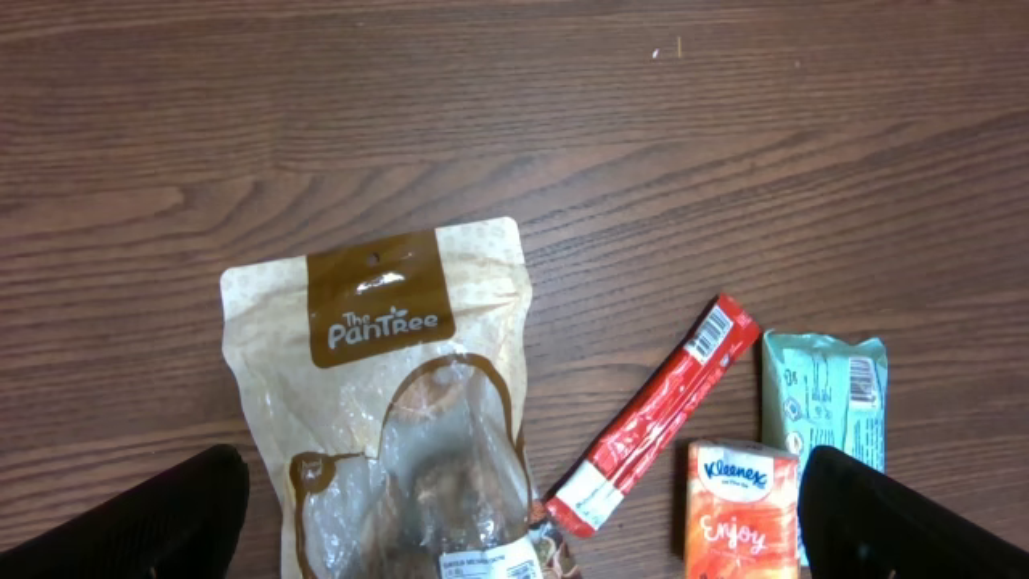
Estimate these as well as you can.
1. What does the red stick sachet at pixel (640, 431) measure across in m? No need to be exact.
0.03 m.
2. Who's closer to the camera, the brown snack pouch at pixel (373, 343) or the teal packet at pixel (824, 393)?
The brown snack pouch.
